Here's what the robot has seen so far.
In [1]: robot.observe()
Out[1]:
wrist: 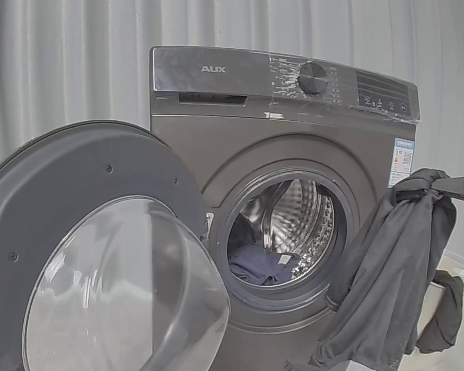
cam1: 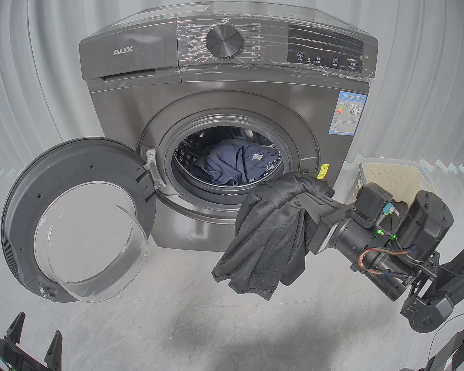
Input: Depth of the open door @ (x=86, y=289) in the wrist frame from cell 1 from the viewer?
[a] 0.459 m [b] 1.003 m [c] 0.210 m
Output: [c]
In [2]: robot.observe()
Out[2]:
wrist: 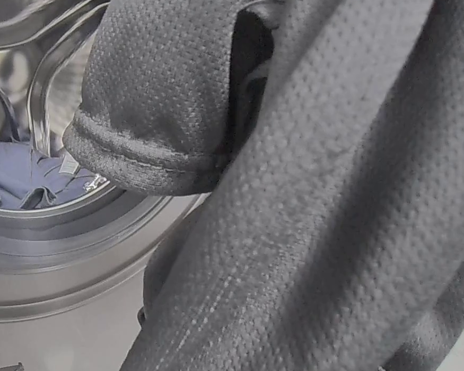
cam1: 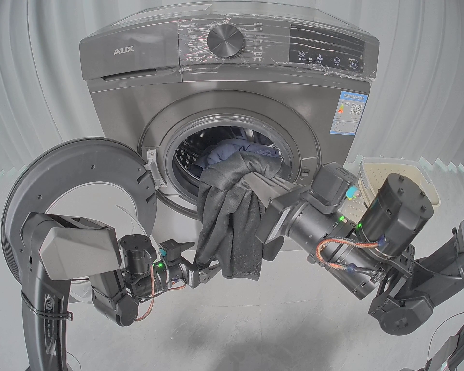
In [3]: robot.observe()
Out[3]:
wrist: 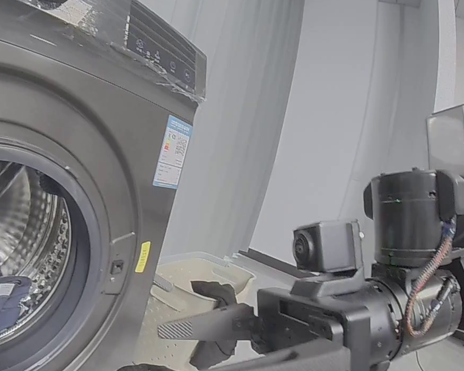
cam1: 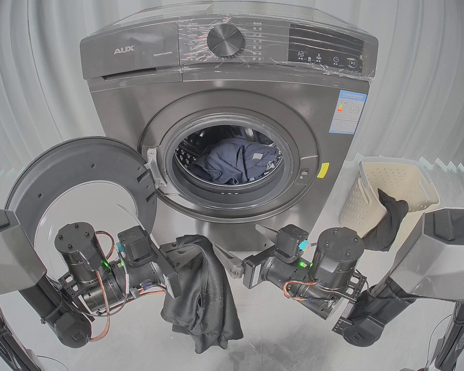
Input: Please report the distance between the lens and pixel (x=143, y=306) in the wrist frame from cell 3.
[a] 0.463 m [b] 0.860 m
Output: [a]
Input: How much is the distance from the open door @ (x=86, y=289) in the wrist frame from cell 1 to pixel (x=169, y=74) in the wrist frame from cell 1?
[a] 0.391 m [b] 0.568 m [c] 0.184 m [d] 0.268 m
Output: [a]
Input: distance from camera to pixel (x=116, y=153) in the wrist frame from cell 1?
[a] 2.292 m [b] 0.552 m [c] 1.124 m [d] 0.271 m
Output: [d]
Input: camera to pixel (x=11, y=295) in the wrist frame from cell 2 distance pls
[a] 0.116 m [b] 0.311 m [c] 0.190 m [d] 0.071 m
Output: [c]
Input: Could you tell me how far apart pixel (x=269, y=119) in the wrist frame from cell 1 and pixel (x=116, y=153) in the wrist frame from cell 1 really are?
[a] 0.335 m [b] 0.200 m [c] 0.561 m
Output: [a]
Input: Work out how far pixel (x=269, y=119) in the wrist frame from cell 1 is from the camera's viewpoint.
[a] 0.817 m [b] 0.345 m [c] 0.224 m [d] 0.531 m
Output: [d]
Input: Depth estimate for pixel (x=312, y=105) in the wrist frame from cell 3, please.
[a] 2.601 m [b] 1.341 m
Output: [a]
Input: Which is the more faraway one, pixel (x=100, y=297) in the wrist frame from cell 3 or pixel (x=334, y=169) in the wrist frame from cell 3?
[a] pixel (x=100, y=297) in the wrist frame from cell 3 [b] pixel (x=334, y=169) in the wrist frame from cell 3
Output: [b]
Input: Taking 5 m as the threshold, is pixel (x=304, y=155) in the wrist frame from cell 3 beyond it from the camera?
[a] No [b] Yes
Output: [a]
